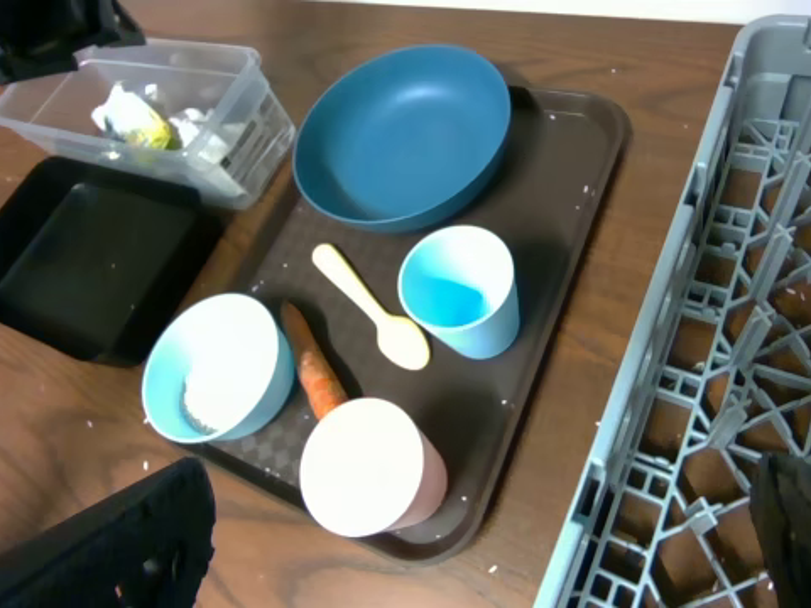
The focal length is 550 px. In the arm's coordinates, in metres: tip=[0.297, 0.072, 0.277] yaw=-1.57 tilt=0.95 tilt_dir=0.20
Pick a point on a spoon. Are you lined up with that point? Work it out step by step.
Spoon: at (402, 343)
Spot straight below the gripper: (580, 562)
Gap right in the image ≈ -0.131 m
Gap up in the image ≈ 0.160 m
Image right, in the arm's axes = (cos(yaw), sin(yaw)) = (cos(-1.57), sin(-1.57)) = (0.001, -1.000)
Image up, in the arm's axes = (-sin(yaw), cos(yaw)) = (1.000, 0.001)
Move = gap right × image right + gap up × image up = -0.131 × (0.001, -1.000) + 0.160 × (1.000, 0.001) = (0.160, 0.131) m
New position = tip + move = (0.297, 0.072) + (0.160, 0.131) = (0.457, 0.203) m
Length of the move = √(0.160² + 0.131²) = 0.207 m
Lined up (within 0.02 m)? 0.207 ≥ 0.02, so no
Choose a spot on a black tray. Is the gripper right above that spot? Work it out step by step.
Black tray: at (463, 397)
Spot straight below the gripper: (580, 562)
Gap right in the image ≈ -0.083 m
Gap up in the image ≈ 0.115 m
Image right, in the arm's axes = (cos(yaw), sin(yaw)) = (cos(-1.57), sin(-1.57)) = (0.001, -1.000)
Image up, in the arm's axes = (-sin(yaw), cos(yaw)) = (1.000, 0.001)
Move = gap right × image right + gap up × image up = -0.083 × (0.001, -1.000) + 0.115 × (1.000, 0.001) = (0.115, 0.083) m
New position = tip + move = (0.297, 0.072) + (0.115, 0.083) = (0.412, 0.155) m
Length of the move = √(0.115² + 0.083²) = 0.142 m
Lined up (within 0.02 m)? 0.142 ≥ 0.02, so no
